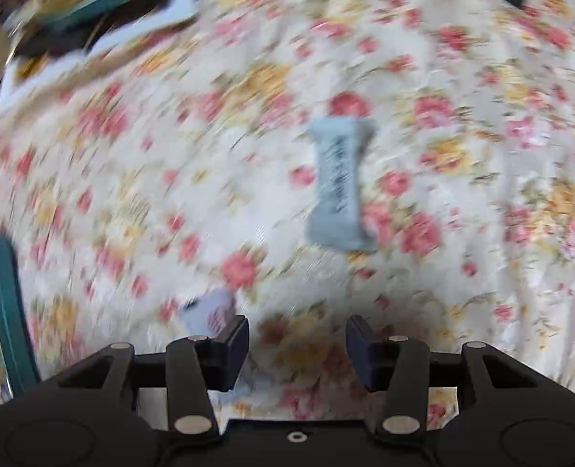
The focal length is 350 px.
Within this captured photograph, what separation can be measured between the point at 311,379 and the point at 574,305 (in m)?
0.179

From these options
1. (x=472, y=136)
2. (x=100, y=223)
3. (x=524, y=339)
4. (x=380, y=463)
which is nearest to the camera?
(x=380, y=463)

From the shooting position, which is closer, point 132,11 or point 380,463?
point 380,463

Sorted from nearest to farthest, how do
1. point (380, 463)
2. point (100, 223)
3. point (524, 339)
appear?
point (380, 463) < point (524, 339) < point (100, 223)

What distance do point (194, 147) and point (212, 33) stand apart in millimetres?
96

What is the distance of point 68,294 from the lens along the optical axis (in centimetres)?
22.3

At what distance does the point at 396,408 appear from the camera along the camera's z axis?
0.060 metres

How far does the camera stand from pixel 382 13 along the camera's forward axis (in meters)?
0.219

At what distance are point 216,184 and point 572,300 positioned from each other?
0.807ft

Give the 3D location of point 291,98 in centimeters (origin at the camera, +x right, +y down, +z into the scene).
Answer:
(0.2, -8.7, 21.8)

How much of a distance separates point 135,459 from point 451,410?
0.623ft

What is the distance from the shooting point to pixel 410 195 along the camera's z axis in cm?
20.1

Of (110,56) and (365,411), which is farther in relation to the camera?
(110,56)

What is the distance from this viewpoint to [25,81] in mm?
249

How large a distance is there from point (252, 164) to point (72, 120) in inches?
6.63

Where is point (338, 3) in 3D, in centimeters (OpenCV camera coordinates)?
(3.6, -17.2, 22.3)

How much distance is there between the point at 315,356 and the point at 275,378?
0.089 feet

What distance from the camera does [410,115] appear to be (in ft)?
0.686

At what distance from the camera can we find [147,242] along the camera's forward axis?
0.720 feet

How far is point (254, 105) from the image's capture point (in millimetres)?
223

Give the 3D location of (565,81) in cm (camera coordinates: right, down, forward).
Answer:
(21.7, -12.1, 19.6)

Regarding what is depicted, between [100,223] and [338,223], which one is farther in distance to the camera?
[100,223]

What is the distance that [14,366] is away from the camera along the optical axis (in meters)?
0.196
